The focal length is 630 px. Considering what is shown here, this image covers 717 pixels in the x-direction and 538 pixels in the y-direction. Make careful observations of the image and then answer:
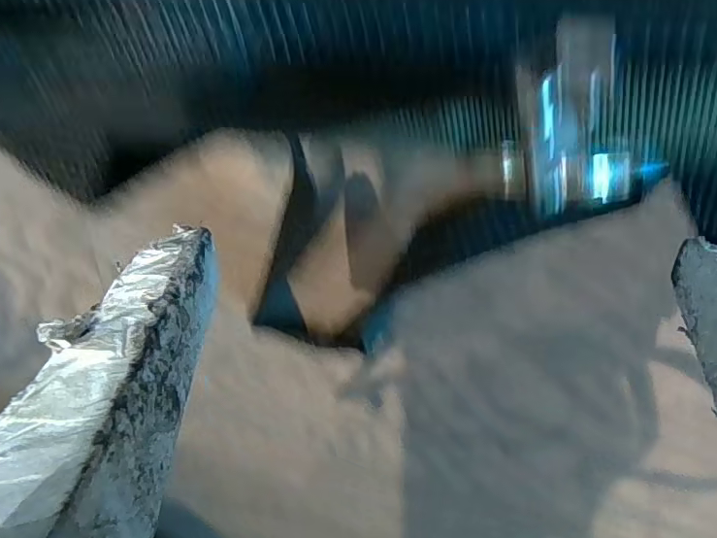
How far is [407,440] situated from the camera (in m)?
0.313

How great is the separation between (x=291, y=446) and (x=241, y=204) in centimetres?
14.0

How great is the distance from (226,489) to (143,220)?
0.573ft

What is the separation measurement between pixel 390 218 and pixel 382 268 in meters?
0.024

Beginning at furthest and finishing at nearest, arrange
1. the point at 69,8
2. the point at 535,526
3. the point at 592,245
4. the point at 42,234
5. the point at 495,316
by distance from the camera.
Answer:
the point at 42,234, the point at 535,526, the point at 495,316, the point at 592,245, the point at 69,8

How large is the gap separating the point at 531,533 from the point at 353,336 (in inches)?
5.41

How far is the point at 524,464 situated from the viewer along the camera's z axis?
293mm

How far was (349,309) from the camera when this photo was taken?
29.0 cm

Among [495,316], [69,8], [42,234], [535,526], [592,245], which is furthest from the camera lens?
[42,234]

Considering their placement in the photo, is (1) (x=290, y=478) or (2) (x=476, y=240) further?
(1) (x=290, y=478)

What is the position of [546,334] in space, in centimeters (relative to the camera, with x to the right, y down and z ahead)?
(8.0, 2.8, 26.0)

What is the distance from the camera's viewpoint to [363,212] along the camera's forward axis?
266 millimetres

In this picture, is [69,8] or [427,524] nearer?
[69,8]

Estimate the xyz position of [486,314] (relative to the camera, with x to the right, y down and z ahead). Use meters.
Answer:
(0.055, 0.020, 0.266)

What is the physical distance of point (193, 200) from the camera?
0.982 ft

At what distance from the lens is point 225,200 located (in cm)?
29.3

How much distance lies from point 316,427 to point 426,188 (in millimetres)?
150

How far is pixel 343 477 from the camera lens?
0.341 meters

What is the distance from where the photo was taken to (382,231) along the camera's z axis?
26.7cm

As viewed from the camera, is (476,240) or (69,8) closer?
(69,8)

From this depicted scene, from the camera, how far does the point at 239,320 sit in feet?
1.052

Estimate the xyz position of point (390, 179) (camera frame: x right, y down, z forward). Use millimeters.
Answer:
(13, -36, 256)

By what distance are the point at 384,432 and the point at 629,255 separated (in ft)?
0.496
